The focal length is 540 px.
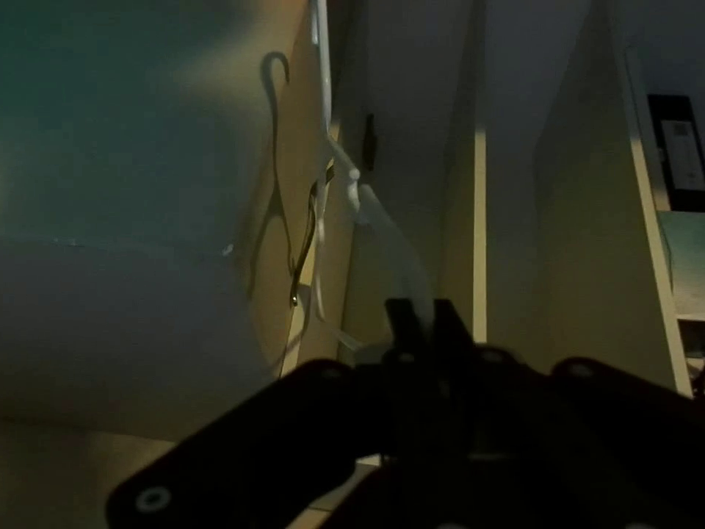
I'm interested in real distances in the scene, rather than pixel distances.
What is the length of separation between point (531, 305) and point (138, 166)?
845 millimetres

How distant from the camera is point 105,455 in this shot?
2.905 feet

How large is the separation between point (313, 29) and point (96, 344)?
363 millimetres

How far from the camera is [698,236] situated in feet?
1.939

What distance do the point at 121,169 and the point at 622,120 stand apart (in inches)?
24.18

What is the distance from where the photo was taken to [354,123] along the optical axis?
895 mm

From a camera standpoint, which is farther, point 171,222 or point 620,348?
point 620,348

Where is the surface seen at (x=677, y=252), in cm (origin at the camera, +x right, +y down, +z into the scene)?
(33.8, -1.3, 58.3)

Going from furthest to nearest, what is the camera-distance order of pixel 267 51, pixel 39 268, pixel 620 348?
pixel 620 348 > pixel 267 51 > pixel 39 268

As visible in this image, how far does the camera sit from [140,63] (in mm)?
418

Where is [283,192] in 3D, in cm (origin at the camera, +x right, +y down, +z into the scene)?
(-5.9, -6.1, 45.6)

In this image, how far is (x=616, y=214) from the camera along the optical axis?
0.688 m

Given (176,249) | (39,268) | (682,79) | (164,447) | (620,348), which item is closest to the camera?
(176,249)

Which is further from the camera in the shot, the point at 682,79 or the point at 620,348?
the point at 682,79

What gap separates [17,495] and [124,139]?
777mm

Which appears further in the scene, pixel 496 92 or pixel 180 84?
pixel 496 92

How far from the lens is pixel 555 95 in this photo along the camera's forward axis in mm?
1033

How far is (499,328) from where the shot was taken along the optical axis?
1.026 m

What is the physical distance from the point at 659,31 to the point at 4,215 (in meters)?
1.012

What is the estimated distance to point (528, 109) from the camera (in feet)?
3.500

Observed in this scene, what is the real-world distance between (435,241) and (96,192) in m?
0.812

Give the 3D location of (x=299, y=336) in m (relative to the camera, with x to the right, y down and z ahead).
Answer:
(-0.056, 0.075, 0.554)

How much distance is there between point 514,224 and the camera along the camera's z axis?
112.9 centimetres
